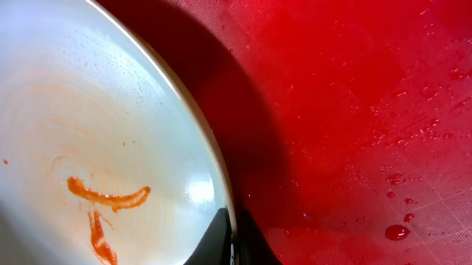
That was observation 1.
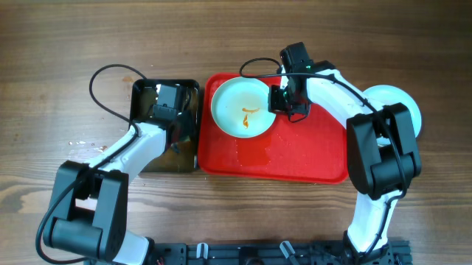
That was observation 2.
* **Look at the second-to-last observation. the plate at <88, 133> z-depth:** 10.4 centimetres
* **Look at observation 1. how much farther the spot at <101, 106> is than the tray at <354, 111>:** 2.5 centimetres
